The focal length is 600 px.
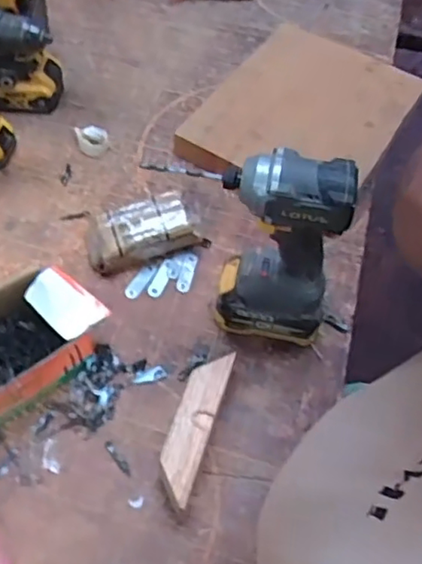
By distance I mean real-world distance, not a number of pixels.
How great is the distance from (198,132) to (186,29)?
0.300m

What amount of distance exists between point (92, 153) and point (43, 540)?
483 mm

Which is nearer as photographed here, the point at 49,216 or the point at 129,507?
the point at 129,507

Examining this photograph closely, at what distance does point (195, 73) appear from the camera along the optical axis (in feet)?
3.075

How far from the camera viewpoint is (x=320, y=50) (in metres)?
0.917

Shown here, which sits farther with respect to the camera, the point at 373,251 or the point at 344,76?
the point at 373,251

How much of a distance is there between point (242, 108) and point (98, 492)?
524 millimetres

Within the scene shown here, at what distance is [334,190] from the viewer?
0.507 m

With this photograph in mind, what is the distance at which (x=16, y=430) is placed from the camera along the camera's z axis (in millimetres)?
619

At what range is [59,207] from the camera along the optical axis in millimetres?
773

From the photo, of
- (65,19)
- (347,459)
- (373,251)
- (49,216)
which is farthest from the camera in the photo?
(373,251)

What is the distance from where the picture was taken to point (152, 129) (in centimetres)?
87.1

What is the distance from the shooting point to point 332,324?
707 mm

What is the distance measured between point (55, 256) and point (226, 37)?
51.5cm

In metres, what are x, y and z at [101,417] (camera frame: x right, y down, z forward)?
(-0.112, 0.134, 0.628)

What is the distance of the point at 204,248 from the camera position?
2.460ft

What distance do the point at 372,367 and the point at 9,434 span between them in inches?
39.89

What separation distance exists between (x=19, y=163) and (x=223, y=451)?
466 millimetres

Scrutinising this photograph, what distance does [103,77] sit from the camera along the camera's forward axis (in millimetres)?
931

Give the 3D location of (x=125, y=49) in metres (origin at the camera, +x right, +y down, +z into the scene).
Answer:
(-0.143, -0.391, 0.967)

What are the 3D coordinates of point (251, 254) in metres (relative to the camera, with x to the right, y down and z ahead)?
(0.044, -0.032, 0.667)

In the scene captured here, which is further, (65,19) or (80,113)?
(65,19)

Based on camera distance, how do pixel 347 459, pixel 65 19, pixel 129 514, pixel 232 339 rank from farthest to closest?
pixel 65 19 > pixel 232 339 > pixel 129 514 > pixel 347 459
